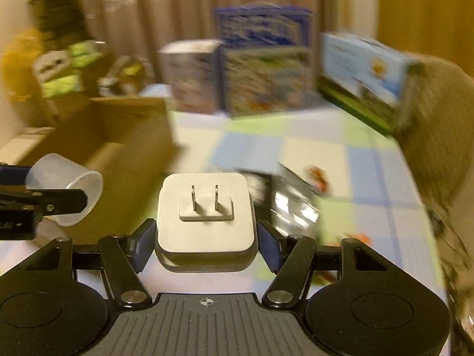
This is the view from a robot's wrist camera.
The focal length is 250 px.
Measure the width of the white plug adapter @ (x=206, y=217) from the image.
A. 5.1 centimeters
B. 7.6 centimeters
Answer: A
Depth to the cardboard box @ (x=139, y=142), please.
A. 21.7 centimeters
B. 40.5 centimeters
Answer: B
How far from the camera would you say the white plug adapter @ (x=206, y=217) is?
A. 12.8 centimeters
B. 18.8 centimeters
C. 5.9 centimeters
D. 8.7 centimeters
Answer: A
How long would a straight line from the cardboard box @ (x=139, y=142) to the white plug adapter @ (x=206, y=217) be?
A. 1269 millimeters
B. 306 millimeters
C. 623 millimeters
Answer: B
